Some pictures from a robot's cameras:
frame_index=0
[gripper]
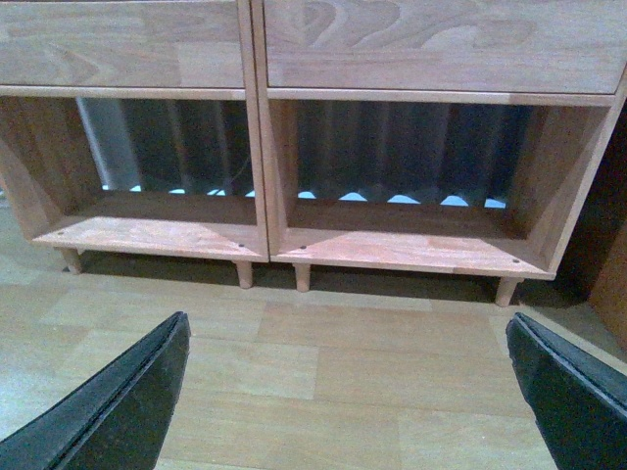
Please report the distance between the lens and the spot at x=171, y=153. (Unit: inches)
42
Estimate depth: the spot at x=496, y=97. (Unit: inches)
24
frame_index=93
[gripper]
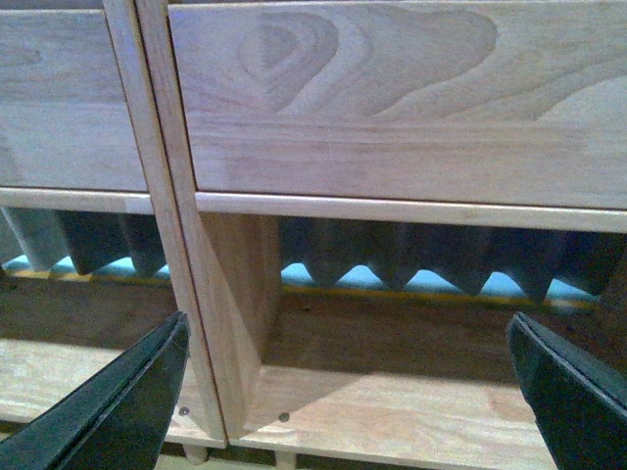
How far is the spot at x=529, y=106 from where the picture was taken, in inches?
10
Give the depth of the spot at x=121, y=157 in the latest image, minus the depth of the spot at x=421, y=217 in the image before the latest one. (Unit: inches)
-27
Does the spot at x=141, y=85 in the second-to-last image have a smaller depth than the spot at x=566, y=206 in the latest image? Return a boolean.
False
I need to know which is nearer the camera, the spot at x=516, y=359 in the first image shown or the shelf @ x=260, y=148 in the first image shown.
spot at x=516, y=359 in the first image shown
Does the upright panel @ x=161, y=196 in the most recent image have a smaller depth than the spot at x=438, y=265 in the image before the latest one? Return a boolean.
True
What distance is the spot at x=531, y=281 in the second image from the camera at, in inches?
30
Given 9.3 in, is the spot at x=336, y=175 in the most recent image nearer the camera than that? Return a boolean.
False
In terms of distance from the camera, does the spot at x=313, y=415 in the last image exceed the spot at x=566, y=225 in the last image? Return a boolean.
True
